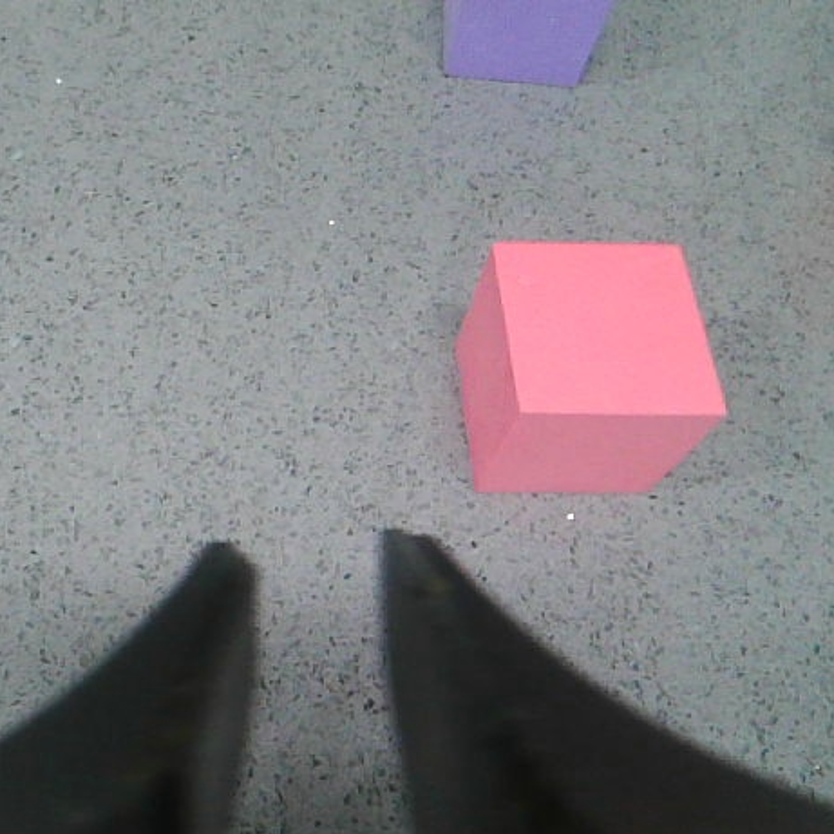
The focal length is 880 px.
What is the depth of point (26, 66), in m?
0.382
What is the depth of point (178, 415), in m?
0.306
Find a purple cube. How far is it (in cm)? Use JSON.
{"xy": [523, 37], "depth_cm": 37.7}
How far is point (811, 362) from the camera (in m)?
0.334
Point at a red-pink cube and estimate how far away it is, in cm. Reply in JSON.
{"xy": [587, 362], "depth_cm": 25.6}
